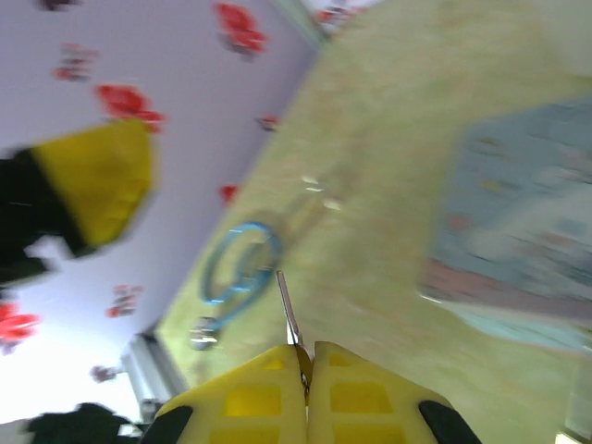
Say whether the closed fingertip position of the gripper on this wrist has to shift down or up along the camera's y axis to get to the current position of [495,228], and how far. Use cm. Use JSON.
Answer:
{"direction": "up", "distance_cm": 3.3}

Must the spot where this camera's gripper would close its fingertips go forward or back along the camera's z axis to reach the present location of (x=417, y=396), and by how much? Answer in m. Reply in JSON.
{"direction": "back", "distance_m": 0.028}

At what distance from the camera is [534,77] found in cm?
31.9

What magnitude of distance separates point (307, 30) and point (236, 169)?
34.2cm

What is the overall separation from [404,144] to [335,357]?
35.8 cm

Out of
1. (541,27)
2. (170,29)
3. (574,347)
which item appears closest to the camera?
(574,347)

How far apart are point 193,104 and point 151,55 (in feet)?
0.35

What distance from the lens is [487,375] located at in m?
0.23

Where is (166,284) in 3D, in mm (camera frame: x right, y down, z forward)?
(-256, 120, 697)

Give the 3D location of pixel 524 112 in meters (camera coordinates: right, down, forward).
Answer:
(0.138, -0.067, 0.218)

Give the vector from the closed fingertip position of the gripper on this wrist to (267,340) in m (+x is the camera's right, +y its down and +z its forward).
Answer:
(-0.036, 0.096, 0.311)

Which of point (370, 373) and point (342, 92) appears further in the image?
point (342, 92)

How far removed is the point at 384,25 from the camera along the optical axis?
0.58m

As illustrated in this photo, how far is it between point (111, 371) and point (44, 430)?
36.6 centimetres

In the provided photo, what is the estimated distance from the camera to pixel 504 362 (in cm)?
22.7

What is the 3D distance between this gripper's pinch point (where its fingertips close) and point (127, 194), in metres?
0.12

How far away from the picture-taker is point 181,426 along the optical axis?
0.06m

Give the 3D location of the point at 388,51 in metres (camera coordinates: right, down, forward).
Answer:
(0.134, -0.254, 0.530)

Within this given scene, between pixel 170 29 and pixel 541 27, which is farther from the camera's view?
pixel 170 29

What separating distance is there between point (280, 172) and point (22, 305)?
47.0 cm

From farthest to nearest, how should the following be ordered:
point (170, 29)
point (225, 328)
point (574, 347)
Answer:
point (170, 29)
point (225, 328)
point (574, 347)

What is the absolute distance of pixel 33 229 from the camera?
175 mm

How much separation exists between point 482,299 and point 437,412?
14.1 cm

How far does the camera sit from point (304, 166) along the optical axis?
54.1 centimetres

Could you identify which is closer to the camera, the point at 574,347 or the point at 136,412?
the point at 574,347

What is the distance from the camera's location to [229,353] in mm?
443

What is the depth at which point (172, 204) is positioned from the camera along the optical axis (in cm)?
68.6
